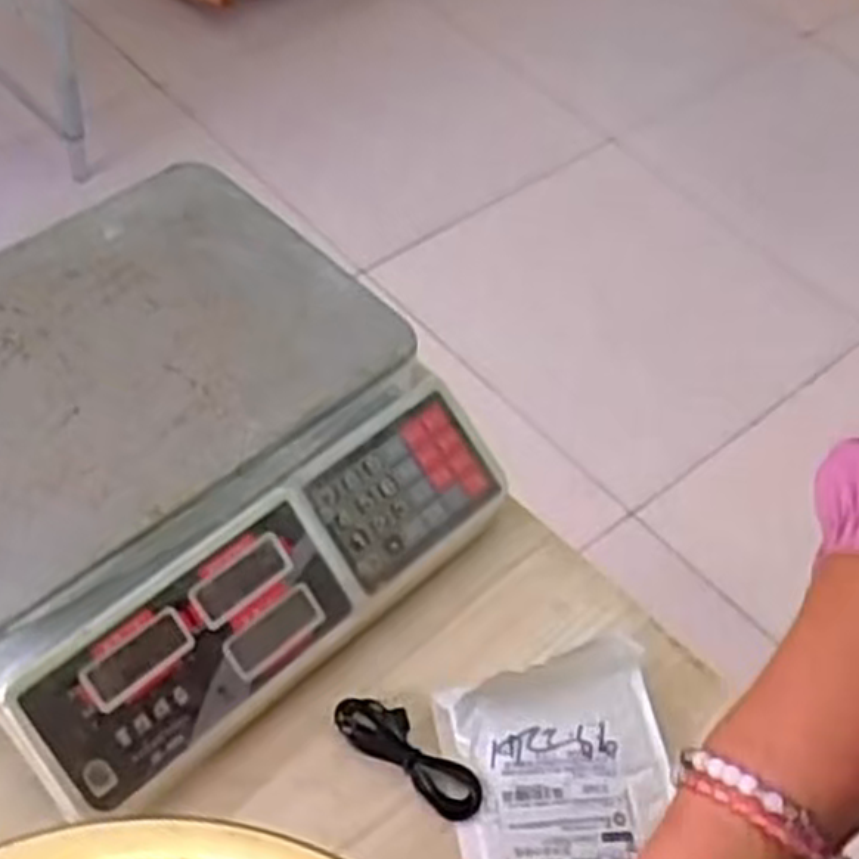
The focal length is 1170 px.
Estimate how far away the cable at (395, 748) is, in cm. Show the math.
Opposite edges: (341, 700), (480, 809)
Actual size ≈ 9.8 cm
Size in the image = √((480 − 341)² + (809 − 700)²) = 177 px
Distance from the camera = focal length × actual size / size in the image = 1170 × 9.8 / 177 = 64.8 cm
